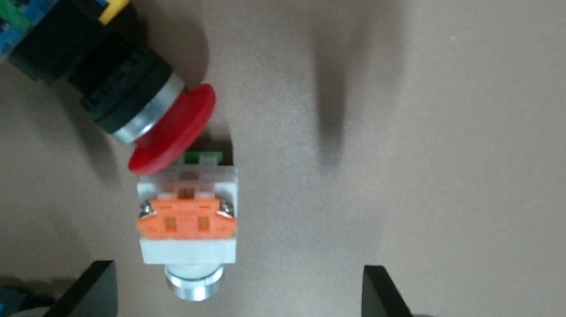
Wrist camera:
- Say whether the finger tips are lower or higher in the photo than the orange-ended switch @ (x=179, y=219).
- lower
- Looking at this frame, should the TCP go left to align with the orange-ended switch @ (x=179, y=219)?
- yes
